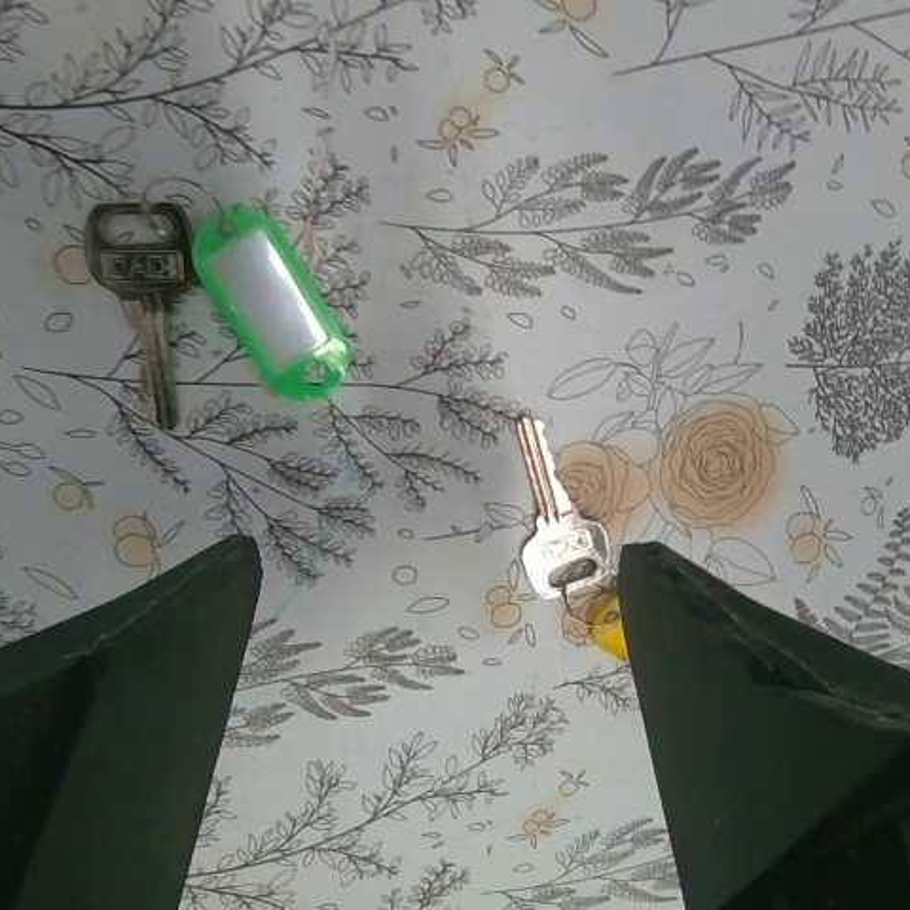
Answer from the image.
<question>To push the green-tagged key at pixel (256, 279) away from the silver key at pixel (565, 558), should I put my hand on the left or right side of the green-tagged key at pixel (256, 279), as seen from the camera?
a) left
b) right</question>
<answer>b) right</answer>
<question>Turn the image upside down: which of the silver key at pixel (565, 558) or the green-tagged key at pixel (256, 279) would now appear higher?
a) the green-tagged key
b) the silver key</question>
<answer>b) the silver key</answer>
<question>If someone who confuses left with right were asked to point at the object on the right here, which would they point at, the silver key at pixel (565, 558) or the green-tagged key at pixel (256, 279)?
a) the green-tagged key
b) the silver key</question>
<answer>a) the green-tagged key</answer>
